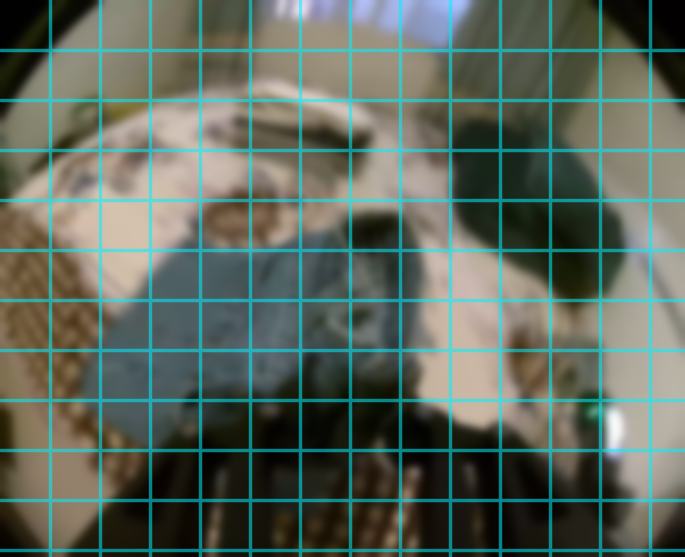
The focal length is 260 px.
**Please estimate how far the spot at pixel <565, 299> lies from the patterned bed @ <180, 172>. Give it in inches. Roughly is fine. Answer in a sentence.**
The distance is about 46 in.

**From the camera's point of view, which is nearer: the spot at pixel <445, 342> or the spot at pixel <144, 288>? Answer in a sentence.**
I'd say the spot at pixel <144, 288>.

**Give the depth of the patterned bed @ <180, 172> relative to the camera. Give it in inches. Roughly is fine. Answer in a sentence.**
The camera is 17 in from the patterned bed @ <180, 172>.

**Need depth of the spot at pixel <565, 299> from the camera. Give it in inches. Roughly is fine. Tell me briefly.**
Approximately 26 in.

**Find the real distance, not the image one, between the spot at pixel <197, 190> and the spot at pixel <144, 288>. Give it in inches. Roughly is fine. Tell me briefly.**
Looks like 9 in.

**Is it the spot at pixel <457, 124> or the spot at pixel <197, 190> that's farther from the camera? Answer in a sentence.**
The farther one is the spot at pixel <457, 124>.

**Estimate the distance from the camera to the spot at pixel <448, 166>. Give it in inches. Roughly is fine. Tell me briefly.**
35 in, roughly.

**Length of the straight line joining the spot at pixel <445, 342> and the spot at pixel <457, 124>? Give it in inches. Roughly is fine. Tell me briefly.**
Around 61 in.

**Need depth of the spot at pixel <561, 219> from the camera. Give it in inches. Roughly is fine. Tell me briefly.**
17 in, roughly.

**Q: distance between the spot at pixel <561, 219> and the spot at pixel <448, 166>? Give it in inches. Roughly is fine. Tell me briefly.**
Around 22 in, point to point.

